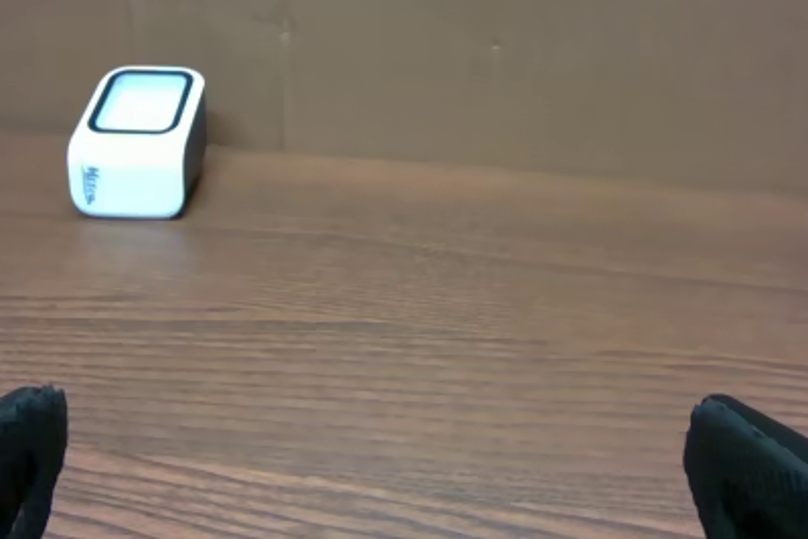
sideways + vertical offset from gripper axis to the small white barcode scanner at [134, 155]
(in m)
0.183m to the left, then 0.113m down
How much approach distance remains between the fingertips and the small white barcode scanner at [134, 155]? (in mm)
384mm
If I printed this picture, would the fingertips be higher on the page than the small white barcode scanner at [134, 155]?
no
